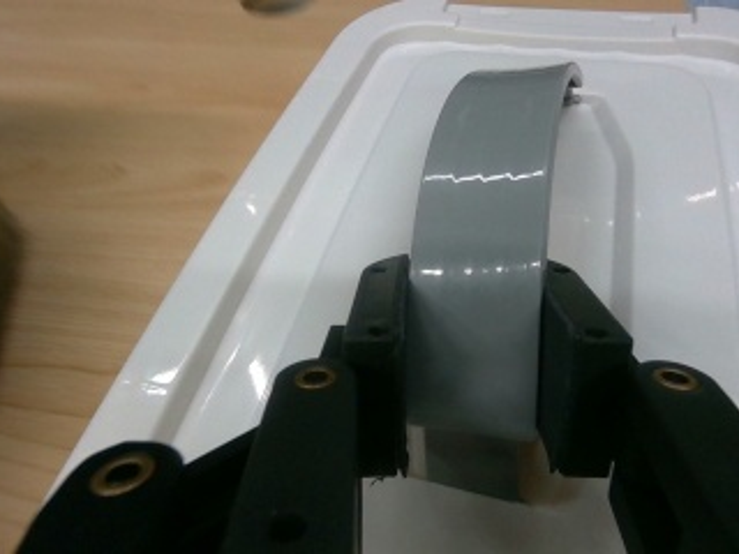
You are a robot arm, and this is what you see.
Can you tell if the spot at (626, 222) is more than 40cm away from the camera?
nope
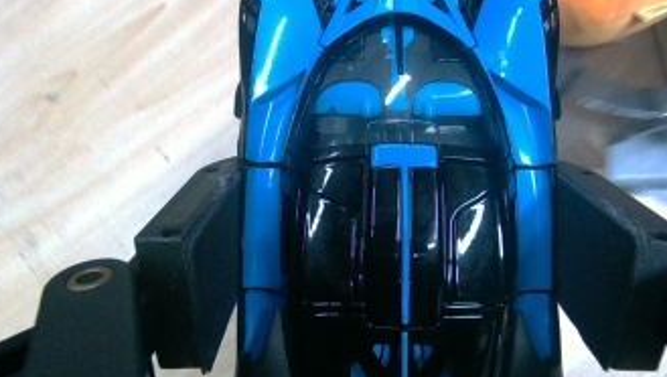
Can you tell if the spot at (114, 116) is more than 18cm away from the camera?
yep
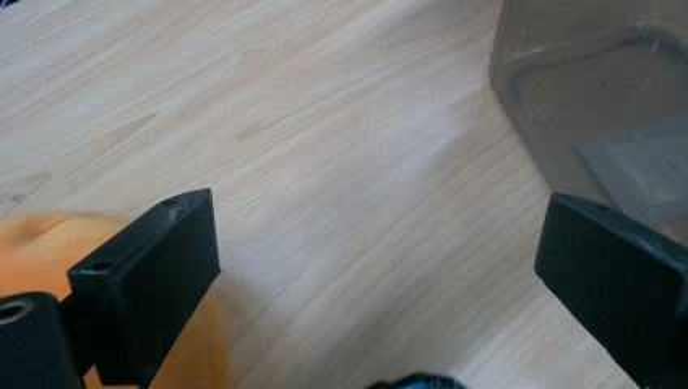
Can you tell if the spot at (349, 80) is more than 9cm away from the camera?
yep
